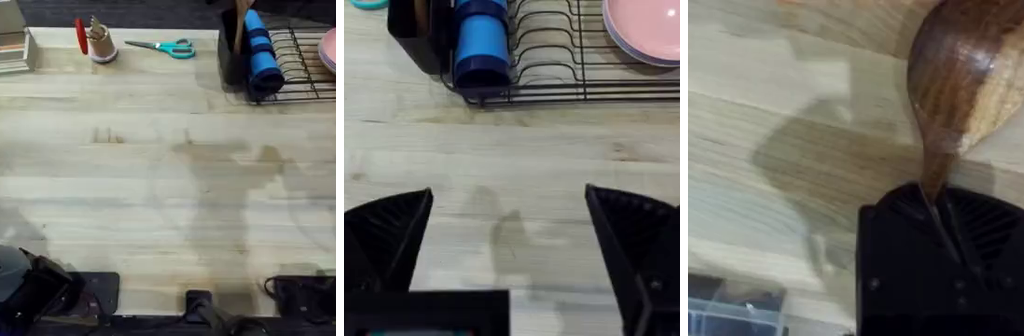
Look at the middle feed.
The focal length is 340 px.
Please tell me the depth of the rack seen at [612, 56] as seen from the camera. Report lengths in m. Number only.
0.517
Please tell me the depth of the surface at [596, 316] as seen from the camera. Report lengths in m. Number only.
0.442
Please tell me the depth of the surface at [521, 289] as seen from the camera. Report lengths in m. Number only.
0.451
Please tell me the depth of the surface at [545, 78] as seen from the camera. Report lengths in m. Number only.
0.514
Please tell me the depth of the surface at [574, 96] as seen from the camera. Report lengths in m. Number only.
0.506
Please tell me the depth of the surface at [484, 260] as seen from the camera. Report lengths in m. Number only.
0.460
